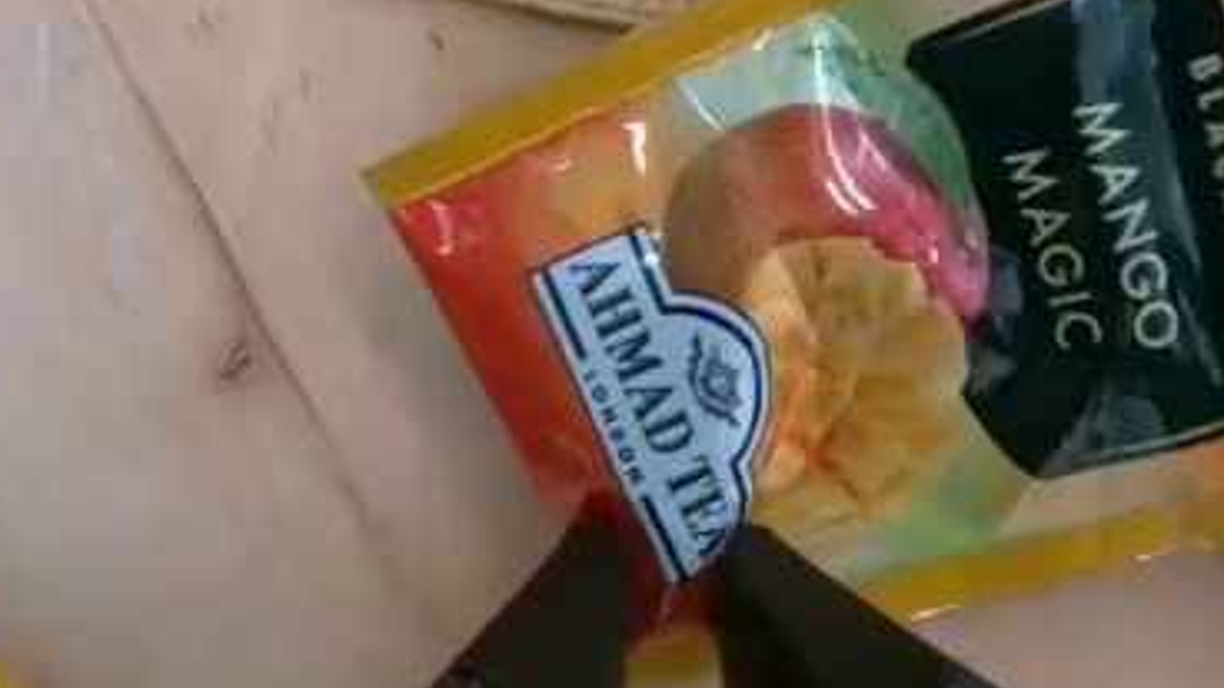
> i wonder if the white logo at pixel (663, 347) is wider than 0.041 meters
No
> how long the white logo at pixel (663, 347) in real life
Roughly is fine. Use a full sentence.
Judging from the image, the white logo at pixel (663, 347) is about 0.03 meters long.
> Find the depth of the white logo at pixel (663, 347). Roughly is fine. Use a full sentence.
The image puts the white logo at pixel (663, 347) at a depth of 0.10 meters.
